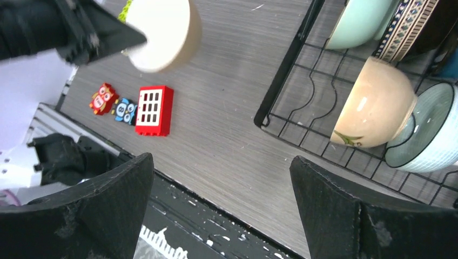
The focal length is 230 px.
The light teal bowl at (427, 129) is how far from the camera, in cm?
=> Approximately 26.1 centimeters.
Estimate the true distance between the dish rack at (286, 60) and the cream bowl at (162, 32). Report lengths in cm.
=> Close to 18.2 centimeters.
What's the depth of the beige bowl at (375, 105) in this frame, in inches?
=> That's 9.7 inches.
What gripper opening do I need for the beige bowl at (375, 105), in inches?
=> About 2.8 inches, judging by the image.
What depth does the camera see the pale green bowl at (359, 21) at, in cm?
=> Close to 28.2 centimeters.
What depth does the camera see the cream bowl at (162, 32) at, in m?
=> That's 0.313 meters.
